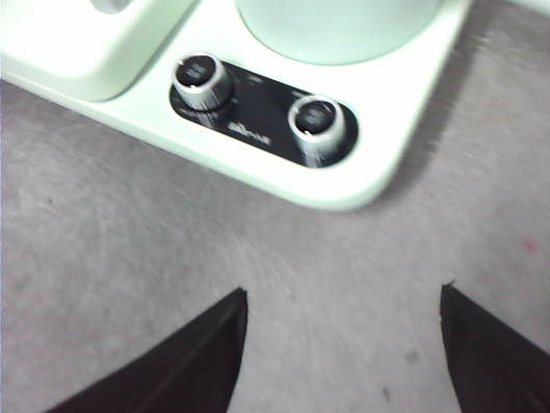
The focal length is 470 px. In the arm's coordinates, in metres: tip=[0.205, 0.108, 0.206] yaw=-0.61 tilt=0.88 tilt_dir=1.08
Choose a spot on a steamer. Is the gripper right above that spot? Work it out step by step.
Steamer: pixel (333, 4)
Where the gripper would land: (380, 386)
Offset right in the picture ~ -0.015 m
Offset up in the picture ~ 0.189 m
Picture right, in the arm's axes = (cos(yaw), sin(yaw)) = (cos(-0.61), sin(-0.61)) = (0.820, -0.573)
Picture up, in the arm's axes = (-sin(yaw), cos(yaw)) = (0.573, 0.820)
Move = offset right * picture right + offset up * picture up = -0.015 * (0.820, -0.573) + 0.189 * (0.573, 0.820) = (0.096, 0.164) m
Goal = tip + move = (0.205, 0.108) + (0.096, 0.164) = (0.301, 0.272) m
Distance to move = sqrt(0.096**2 + 0.164**2) = 0.190 m
Lined up (within 0.02 m)? 0.190 >= 0.02, so no
